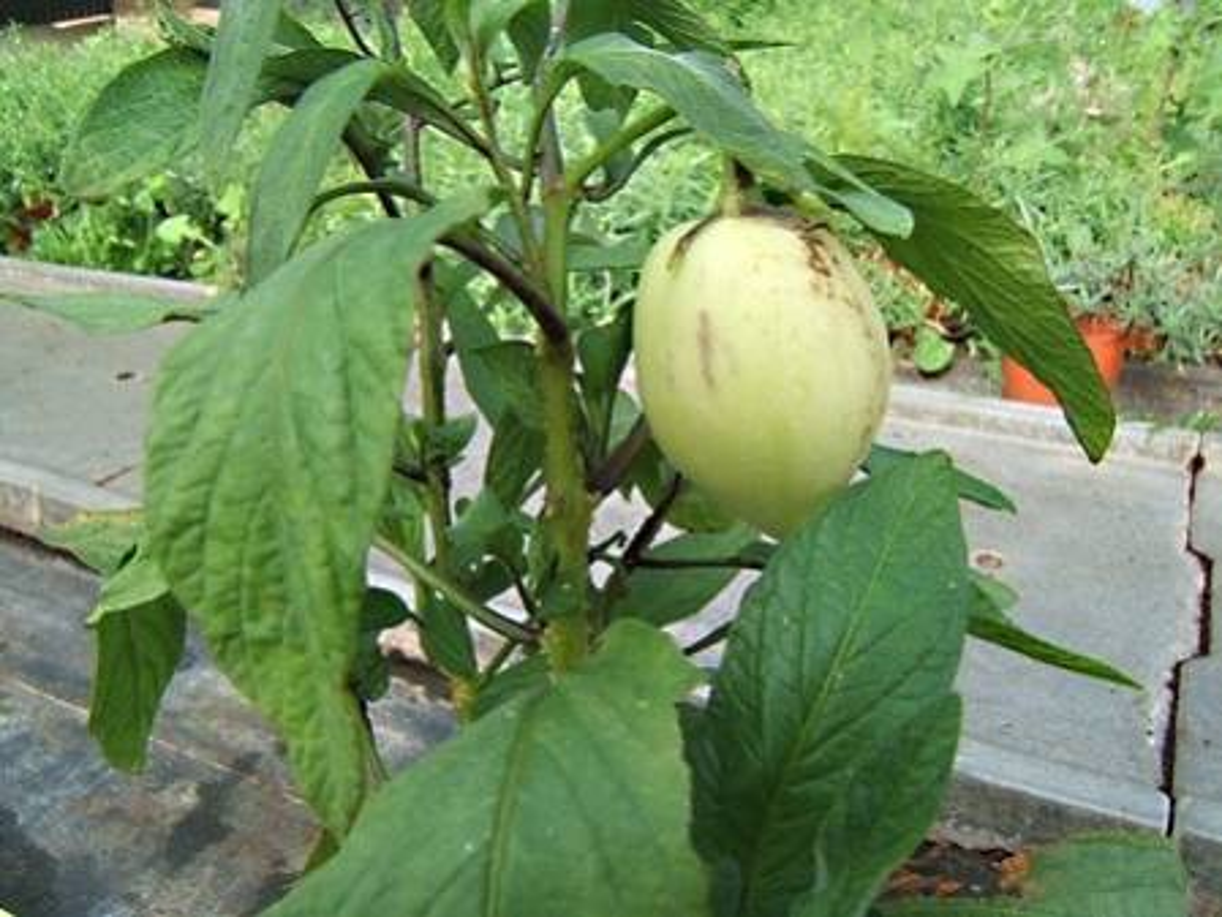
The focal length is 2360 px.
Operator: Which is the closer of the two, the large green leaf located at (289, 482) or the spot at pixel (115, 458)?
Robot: the large green leaf located at (289, 482)
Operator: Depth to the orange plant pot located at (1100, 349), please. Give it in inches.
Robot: 75.8 in
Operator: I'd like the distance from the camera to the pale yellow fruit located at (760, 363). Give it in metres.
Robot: 0.744 m
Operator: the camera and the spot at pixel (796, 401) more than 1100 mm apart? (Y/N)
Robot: N
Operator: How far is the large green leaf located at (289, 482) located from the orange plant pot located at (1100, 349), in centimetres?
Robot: 133.1 cm
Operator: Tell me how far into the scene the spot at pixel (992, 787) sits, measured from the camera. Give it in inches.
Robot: 53.4 in
